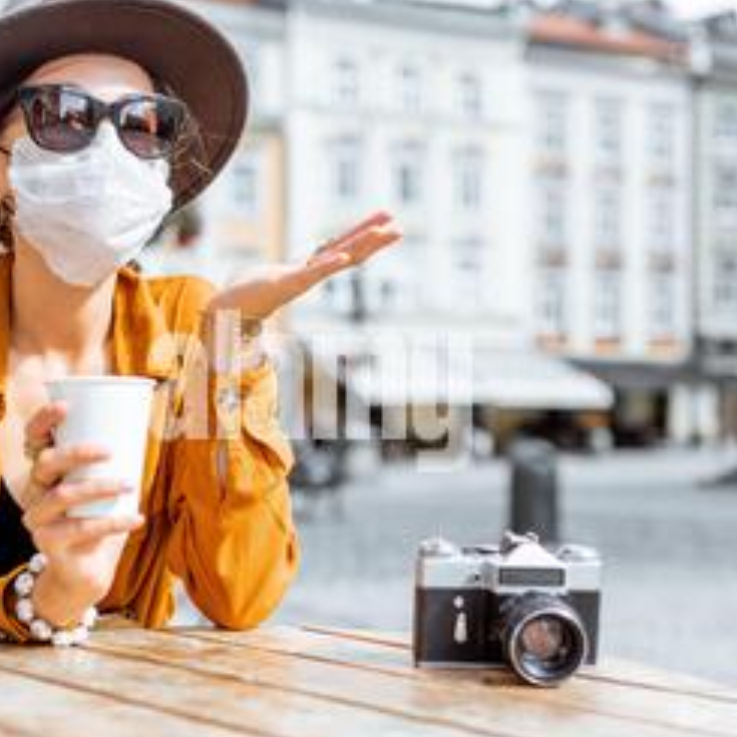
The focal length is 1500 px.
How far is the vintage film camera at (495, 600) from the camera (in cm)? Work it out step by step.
Edges: (413, 608), (601, 608)
True span ≈ 21.7 cm
Apparent span = 601 - 413 = 188 px
Depth = focal length * true span / apparent span = 1500 * 21.7 / 188 = 173.1 cm
